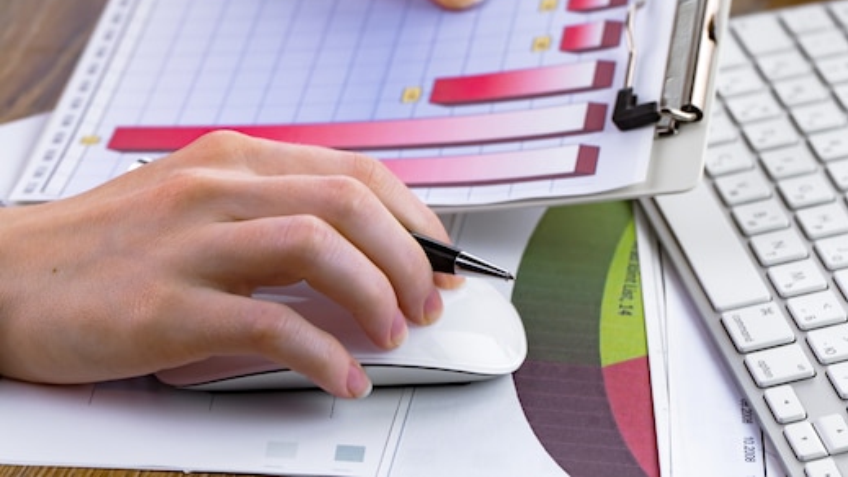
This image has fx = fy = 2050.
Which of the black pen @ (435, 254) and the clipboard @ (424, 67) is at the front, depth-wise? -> the black pen
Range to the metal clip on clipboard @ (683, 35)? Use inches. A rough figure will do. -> 28in
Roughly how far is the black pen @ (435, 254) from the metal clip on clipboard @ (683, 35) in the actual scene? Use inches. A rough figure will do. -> 5in
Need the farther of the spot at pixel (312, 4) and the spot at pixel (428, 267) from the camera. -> the spot at pixel (312, 4)
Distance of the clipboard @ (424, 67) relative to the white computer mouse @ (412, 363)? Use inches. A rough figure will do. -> 6in
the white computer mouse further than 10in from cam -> yes
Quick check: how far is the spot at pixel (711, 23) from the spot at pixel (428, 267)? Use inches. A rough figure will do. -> 6in
